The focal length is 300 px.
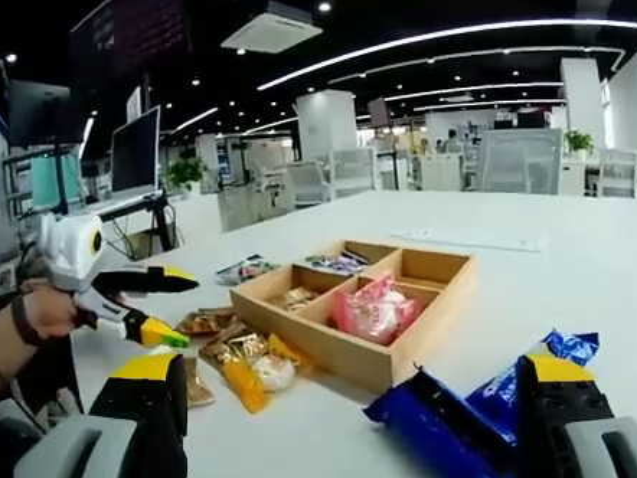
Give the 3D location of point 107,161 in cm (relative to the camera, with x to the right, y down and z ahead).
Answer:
(-440.3, -147.7, 499.7)

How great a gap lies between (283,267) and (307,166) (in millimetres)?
3210

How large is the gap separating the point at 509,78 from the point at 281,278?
6.44 m

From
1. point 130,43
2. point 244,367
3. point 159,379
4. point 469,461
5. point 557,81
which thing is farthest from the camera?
point 557,81

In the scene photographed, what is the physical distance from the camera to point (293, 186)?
12.272 ft

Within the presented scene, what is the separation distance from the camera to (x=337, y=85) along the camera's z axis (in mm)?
5448

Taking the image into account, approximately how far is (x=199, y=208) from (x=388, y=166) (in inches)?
99.66

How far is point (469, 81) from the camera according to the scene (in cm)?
488.0

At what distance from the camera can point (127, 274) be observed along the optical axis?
30.5cm

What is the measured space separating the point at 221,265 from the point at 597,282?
0.61m

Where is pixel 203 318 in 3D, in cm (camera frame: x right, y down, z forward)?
(-13.1, 9.1, 32.0)

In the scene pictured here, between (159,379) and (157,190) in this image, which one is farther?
(157,190)

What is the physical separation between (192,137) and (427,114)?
4690mm

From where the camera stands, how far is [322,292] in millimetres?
355

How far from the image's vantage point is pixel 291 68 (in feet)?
14.78

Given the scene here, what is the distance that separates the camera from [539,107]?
14.215ft

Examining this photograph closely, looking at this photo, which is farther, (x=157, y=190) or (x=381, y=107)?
(x=381, y=107)

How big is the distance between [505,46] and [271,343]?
17.892 feet

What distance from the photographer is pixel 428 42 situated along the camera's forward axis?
3.85m

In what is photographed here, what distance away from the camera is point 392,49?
4.21 metres

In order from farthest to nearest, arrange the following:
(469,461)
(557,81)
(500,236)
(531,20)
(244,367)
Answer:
(557,81)
(531,20)
(500,236)
(244,367)
(469,461)

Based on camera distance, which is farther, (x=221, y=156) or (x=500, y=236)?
(x=221, y=156)

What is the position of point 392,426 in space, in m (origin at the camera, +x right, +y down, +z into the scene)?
(0.042, 0.118, 0.158)
